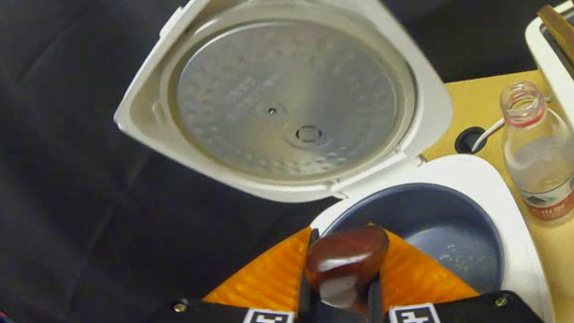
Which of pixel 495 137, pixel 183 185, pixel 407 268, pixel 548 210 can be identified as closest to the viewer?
pixel 407 268

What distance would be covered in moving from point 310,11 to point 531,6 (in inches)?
16.51

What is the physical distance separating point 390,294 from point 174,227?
34.29 inches

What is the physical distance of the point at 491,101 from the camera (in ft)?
1.356

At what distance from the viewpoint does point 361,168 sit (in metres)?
0.254

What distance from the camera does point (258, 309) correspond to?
0.263ft

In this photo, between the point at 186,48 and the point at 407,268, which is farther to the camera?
the point at 186,48

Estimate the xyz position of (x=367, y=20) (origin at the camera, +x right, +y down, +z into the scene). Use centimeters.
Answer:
(3.9, -7.9, 13.2)

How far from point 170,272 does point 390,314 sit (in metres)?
1.003

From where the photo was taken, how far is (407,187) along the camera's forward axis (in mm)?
250

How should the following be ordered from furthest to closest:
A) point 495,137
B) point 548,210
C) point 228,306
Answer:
1. point 495,137
2. point 548,210
3. point 228,306

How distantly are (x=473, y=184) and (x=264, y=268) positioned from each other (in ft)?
0.582

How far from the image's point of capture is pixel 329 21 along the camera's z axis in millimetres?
132

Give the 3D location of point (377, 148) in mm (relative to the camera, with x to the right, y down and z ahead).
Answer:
(71, -10, 230)

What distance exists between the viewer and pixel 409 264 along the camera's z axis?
10.3 centimetres

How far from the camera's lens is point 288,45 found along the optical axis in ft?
0.486

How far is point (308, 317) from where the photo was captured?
0.083 m

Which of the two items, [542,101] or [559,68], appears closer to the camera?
[542,101]

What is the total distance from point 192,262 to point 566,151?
3.234 feet

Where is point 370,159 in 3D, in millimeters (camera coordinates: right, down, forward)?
(68, -1, 243)

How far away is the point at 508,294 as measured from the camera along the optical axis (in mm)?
66

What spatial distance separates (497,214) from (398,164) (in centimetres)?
9.7

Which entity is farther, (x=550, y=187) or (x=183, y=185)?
(x=183, y=185)
